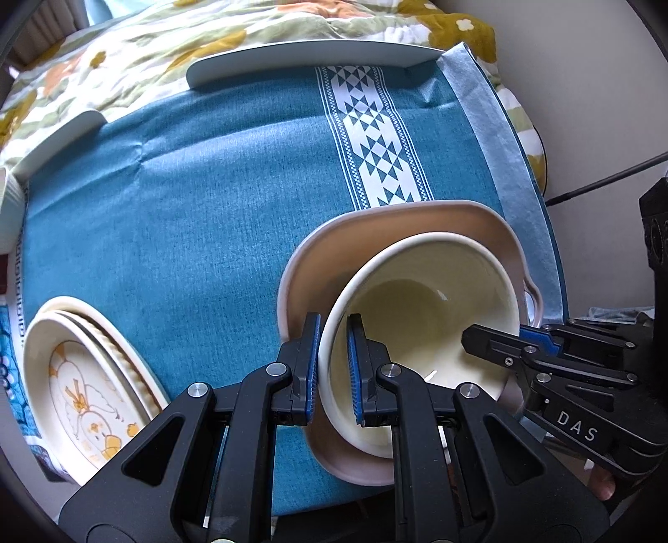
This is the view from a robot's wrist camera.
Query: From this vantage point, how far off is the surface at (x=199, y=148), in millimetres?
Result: 163 mm
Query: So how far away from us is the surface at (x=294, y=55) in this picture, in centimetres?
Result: 18.0 cm
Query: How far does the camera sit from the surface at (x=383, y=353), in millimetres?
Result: 86 mm
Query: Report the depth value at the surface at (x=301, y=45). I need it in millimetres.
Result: 171 mm
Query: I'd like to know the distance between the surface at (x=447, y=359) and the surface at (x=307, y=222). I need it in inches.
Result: 4.8 in
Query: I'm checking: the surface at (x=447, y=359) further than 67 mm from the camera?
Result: yes
